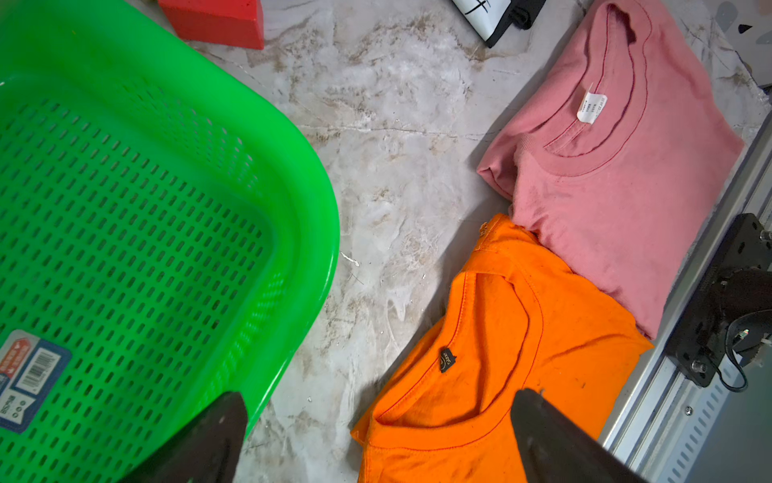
Please estimate how far the white sticker located at (593, 101) lies ahead of the gripper tips along its pointing axis. Report lengths in inches. Answer in JSON.
=> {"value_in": 8.5}
Is the white sticker located at (593, 101) found on the right side of the jaws from the camera's view? Answer in JSON.
=> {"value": true}
How far forward, along the gripper's axis, is the pink t-shirt located at (615, 192) from the tips of the jaws (inches)? Answer in JSON.
=> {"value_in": 7.7}
